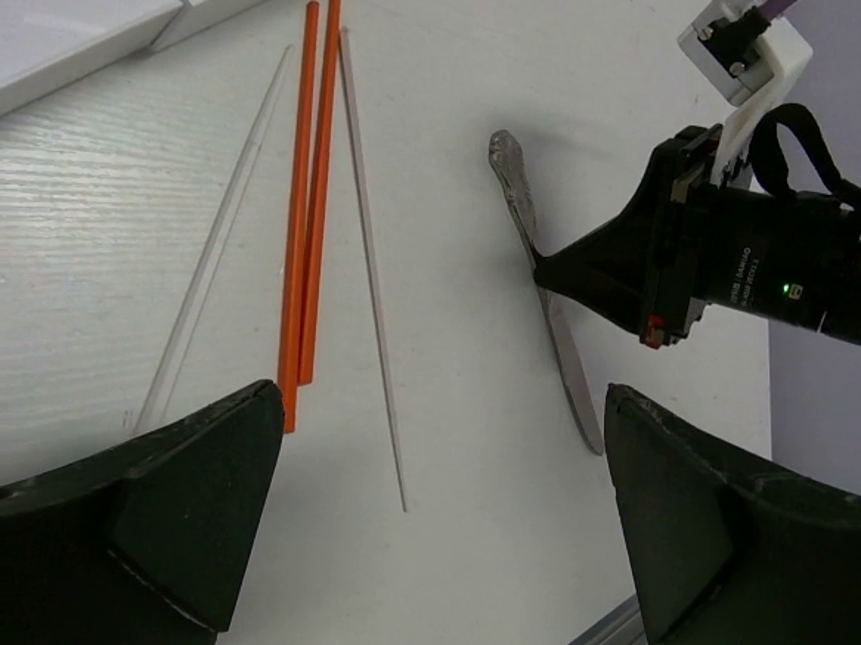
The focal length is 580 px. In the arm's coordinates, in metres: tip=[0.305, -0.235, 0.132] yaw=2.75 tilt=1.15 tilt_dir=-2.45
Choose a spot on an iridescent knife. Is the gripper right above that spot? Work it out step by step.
Iridescent knife: at (507, 158)
Spot straight below the gripper: (234, 382)
Gap right in the picture ≈ 0.157 m
Gap up in the picture ≈ 0.128 m
Picture right, in the arm's axes = (cos(yaw), sin(yaw)) = (cos(2.75), sin(2.75)) = (-0.924, 0.382)
Picture up, in the arm's axes = (-sin(yaw), cos(yaw)) = (-0.382, -0.924)
Move = gap right × picture right + gap up × picture up = 0.157 × (-0.924, 0.382) + 0.128 × (-0.382, -0.924) = (-0.194, -0.058) m
Target = tip + move = (0.305, -0.235) + (-0.194, -0.058) = (0.111, -0.293) m
Distance to move = √((-0.194)² + (-0.058)²) = 0.202 m
Lined up (within 0.02 m)? 0.202 ≥ 0.02, so no
